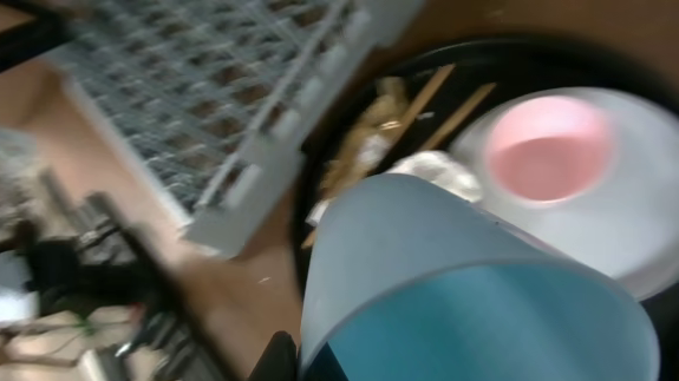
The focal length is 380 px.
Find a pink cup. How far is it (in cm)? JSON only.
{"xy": [549, 149], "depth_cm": 26.7}
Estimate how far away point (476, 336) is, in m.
0.116
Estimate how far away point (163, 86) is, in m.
0.584
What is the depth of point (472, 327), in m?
0.118
